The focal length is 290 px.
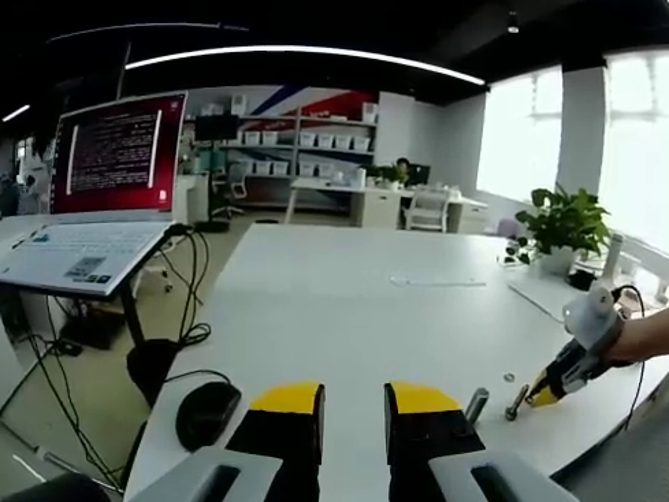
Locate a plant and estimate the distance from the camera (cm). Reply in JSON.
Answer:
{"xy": [565, 218], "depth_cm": 81.2}

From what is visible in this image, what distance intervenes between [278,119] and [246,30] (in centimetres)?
207.9

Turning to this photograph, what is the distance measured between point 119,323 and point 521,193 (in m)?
4.697

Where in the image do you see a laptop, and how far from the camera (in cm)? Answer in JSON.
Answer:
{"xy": [114, 156], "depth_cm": 43.2}

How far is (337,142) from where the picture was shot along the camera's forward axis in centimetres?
556.3

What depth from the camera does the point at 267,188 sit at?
5653 millimetres

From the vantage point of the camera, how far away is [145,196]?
44.7 centimetres

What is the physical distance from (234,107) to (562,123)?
19.057 ft

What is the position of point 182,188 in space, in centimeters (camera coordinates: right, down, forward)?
(-198.6, -81.9, 334.0)

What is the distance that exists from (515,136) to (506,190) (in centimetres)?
86.3

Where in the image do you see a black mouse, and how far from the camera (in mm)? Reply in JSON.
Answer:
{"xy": [208, 413], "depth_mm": 274}

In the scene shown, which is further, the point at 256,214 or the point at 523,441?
the point at 256,214

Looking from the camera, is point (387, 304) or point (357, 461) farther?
point (387, 304)

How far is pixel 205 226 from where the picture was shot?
13.078 ft

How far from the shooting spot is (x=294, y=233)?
1168 millimetres

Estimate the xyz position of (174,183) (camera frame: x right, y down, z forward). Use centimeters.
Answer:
(-29.2, -12.2, 45.8)

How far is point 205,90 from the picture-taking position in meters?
5.176

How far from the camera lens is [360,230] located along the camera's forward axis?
4.268 feet

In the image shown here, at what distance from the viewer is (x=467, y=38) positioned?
10.248 feet

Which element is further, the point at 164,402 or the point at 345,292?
the point at 345,292

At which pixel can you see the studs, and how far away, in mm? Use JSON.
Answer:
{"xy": [476, 404], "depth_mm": 280}
